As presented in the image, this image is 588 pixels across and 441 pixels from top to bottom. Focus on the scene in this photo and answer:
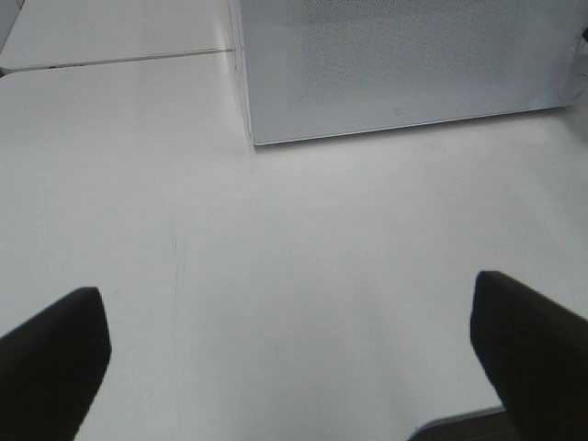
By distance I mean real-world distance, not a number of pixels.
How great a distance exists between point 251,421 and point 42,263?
257 millimetres

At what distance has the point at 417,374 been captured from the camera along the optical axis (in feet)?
1.197

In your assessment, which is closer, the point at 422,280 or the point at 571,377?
the point at 571,377

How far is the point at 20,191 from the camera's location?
51.1 cm

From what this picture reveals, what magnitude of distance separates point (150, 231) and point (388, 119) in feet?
0.977

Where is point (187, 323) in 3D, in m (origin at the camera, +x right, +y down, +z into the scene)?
(-0.091, 0.108, 0.398)

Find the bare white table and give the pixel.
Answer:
(277, 258)

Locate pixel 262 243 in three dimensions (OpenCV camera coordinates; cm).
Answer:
(-3.0, 4.4, 45.5)

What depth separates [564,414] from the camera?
3.38 inches

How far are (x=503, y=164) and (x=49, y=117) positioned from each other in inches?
22.57

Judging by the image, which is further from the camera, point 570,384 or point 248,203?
point 248,203

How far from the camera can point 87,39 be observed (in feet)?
2.434

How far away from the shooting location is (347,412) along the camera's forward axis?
346mm

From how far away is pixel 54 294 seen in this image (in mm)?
420

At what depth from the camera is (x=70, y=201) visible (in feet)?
1.637

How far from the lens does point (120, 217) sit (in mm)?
482

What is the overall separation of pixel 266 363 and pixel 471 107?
38.5 centimetres

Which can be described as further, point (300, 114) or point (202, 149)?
point (202, 149)

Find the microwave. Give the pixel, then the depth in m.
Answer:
[404,64], 0.485 m
